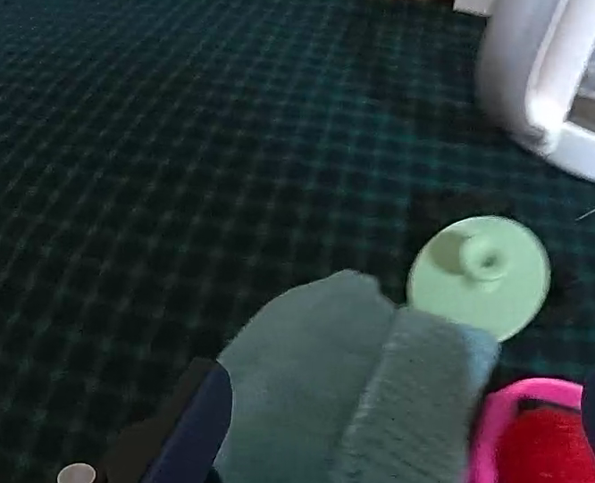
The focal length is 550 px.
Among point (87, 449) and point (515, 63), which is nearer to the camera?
point (87, 449)

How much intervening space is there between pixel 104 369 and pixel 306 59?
23.8 centimetres

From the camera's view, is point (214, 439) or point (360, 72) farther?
point (360, 72)

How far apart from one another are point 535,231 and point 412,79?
14.1cm

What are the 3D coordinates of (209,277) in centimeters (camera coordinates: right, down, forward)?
(-3.5, 1.4, 21.6)

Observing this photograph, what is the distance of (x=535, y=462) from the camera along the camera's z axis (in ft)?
0.44

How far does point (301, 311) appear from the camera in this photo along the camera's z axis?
0.16m

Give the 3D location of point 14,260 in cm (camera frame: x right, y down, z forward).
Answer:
(-12.2, 0.9, 21.5)

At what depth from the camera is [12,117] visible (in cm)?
28.4

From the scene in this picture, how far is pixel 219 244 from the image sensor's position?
0.23m

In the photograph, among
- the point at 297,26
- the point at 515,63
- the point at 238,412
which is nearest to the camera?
the point at 238,412

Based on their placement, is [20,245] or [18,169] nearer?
[20,245]

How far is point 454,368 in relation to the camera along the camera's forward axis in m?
0.15

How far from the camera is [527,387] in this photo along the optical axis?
17.2 centimetres

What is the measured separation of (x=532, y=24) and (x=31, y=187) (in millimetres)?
236

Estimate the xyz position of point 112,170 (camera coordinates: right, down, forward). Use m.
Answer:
(-0.091, -0.033, 0.258)

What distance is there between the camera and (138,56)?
13.15 inches

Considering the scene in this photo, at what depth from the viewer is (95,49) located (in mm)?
340

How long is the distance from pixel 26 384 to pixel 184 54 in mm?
236

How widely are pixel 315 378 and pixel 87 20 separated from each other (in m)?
0.35

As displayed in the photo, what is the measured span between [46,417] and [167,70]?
22.5 cm

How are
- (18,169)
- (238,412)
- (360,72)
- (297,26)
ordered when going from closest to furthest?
(238,412) → (18,169) → (360,72) → (297,26)

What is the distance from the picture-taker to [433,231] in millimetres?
239
